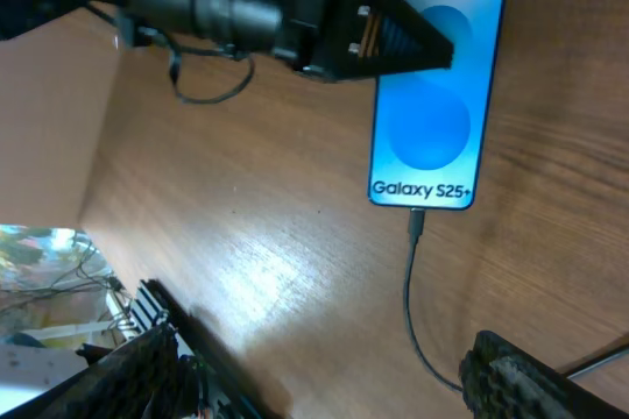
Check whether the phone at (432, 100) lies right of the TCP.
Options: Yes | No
Yes
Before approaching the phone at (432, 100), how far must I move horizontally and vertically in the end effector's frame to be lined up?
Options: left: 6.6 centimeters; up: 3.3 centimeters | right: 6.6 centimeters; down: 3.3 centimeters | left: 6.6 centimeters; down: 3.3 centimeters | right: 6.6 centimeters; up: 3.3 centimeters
right: 6.6 centimeters; up: 3.3 centimeters
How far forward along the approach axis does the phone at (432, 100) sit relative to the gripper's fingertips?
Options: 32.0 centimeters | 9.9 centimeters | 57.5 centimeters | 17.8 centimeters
17.8 centimeters
